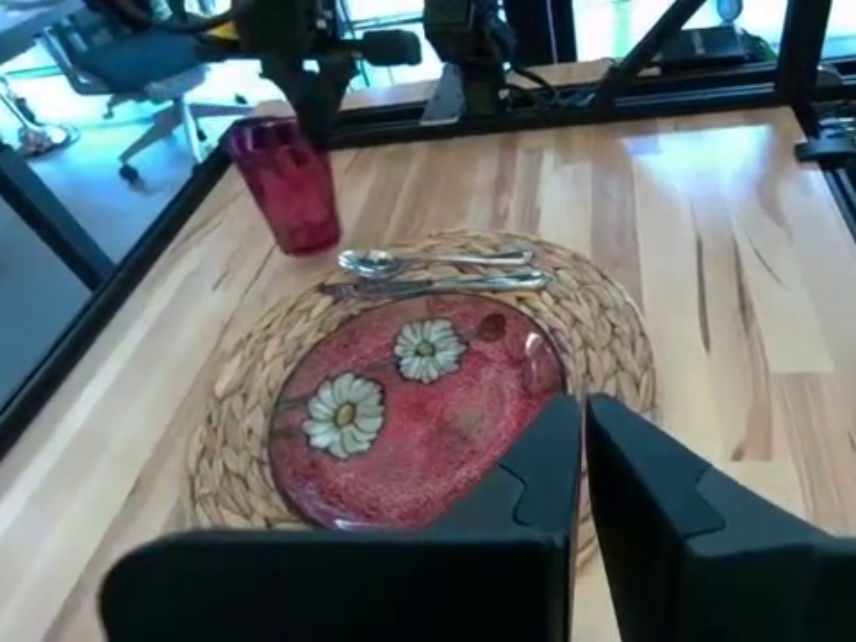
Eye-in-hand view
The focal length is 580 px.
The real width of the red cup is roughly 8.3cm.
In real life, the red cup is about 14.4cm long.
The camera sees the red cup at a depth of 55.6cm.
